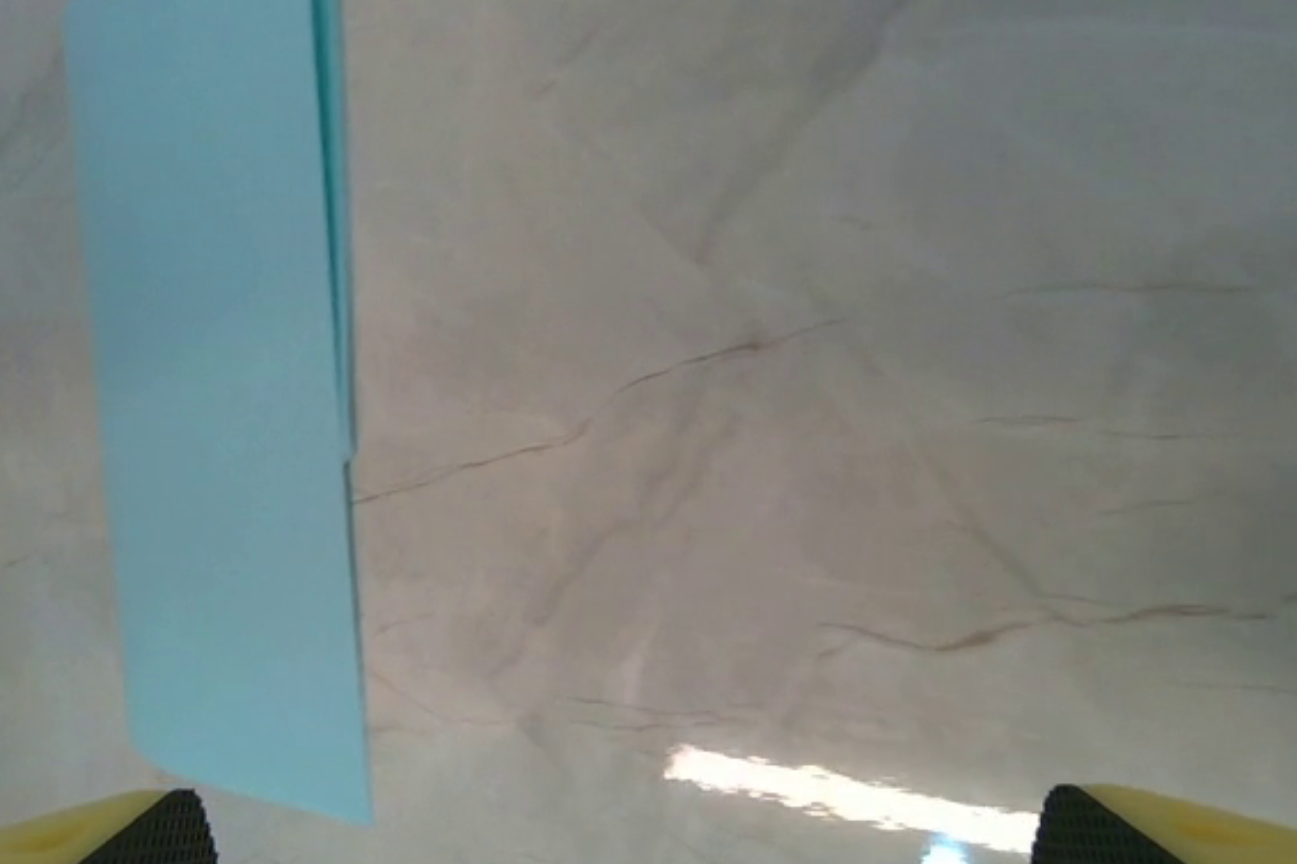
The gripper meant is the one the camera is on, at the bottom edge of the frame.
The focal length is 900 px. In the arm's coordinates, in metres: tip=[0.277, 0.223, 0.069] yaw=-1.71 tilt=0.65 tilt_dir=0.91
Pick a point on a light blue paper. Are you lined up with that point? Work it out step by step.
Light blue paper: at (198, 65)
Spot straight below the gripper: (827, 668)
Offset right in the picture ≈ -0.151 m
Offset up in the picture ≈ 0.116 m
Picture right, in the arm's axes = (cos(yaw), sin(yaw)) = (cos(-1.71), sin(-1.71)) = (-0.139, -0.990)
Picture up, in the arm's axes = (-sin(yaw), cos(yaw)) = (0.990, -0.139)
Move = offset right × picture right + offset up × picture up = -0.151 × (-0.139, -0.990) + 0.116 × (0.990, -0.139) = (0.136, 0.133) m
New position = tip + move = (0.277, 0.223) + (0.136, 0.133) = (0.413, 0.356) m
Distance to move = √(0.136² + 0.133²) = 0.190 m
Lined up (within 0.02 m)? 0.190 ≥ 0.02, so no
